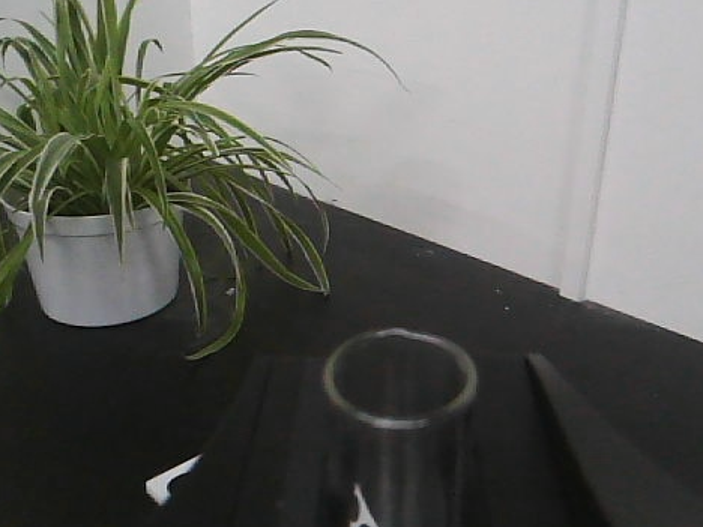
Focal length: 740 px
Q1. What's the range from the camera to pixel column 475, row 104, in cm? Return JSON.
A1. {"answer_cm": 89.0}

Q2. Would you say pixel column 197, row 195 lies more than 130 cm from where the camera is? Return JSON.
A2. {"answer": false}

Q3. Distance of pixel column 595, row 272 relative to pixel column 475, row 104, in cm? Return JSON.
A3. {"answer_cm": 24.7}

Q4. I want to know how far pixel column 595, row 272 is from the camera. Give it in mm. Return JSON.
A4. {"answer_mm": 849}

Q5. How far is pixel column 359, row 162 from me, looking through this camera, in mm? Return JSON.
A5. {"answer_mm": 1061}

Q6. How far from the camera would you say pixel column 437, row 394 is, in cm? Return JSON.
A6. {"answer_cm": 10.6}

